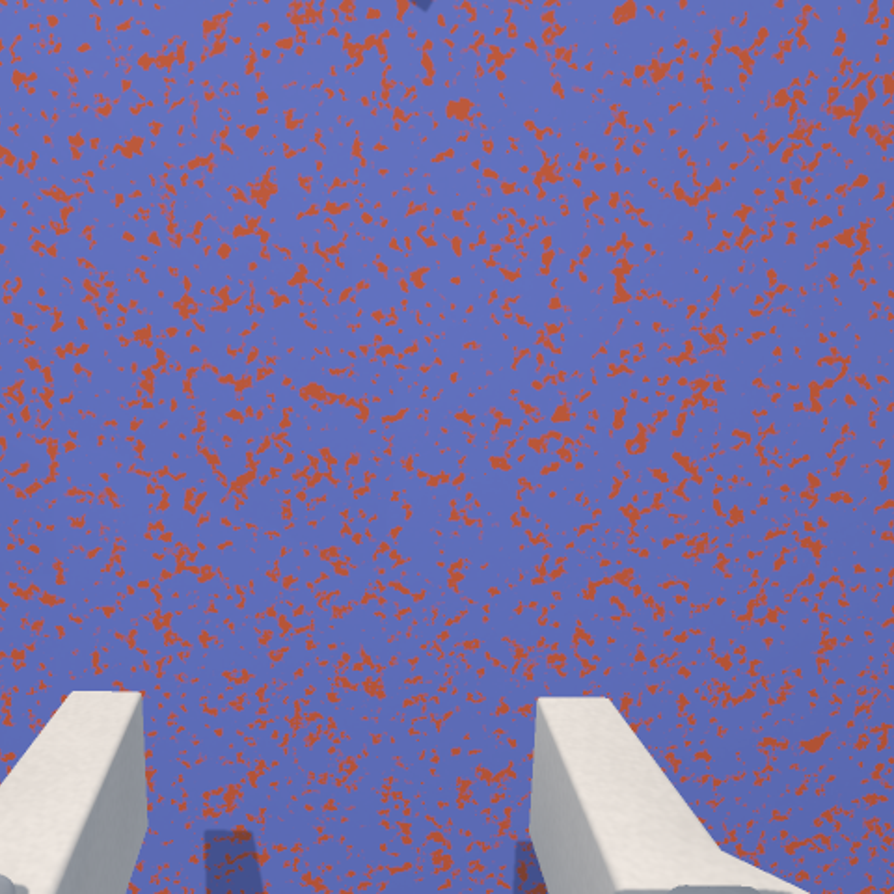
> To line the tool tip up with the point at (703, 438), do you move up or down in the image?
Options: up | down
up
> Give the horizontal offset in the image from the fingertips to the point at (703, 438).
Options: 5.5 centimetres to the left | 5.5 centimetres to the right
5.5 centimetres to the right
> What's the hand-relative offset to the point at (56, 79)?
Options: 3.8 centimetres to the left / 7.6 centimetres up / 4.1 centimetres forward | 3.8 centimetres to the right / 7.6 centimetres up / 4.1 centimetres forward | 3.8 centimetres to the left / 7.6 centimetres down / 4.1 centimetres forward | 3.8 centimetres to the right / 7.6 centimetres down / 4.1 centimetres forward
3.8 centimetres to the left / 7.6 centimetres up / 4.1 centimetres forward
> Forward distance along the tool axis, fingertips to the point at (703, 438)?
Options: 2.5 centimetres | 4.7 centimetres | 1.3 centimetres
4.7 centimetres
